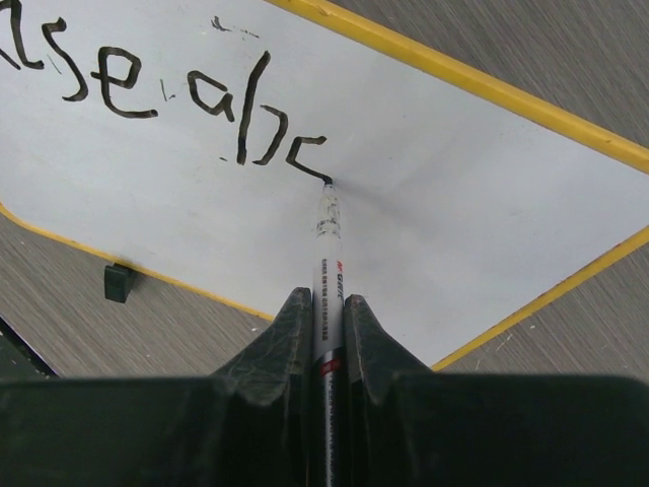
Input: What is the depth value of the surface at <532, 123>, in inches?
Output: 5.3
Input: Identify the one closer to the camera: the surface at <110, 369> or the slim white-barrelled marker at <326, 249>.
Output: slim white-barrelled marker at <326, 249>
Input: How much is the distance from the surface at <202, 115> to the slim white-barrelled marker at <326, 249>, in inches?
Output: 2.9
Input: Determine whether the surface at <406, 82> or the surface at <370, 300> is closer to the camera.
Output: surface at <406, 82>
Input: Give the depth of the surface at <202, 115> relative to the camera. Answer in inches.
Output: 6.7
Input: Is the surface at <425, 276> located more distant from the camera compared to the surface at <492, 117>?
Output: yes
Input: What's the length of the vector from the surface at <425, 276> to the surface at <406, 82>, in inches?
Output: 4.1
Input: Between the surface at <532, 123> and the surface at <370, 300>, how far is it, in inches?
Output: 5.4
